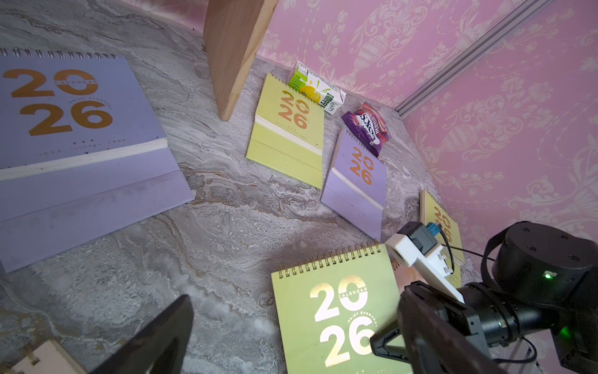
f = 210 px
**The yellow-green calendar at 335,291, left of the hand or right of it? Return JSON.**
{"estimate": "right"}

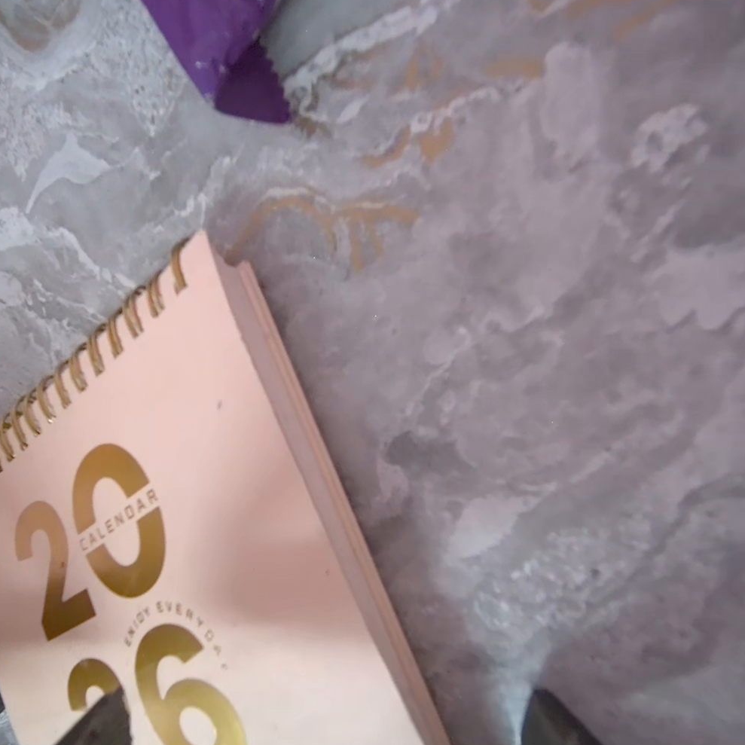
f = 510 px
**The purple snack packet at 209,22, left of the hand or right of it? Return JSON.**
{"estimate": "left"}

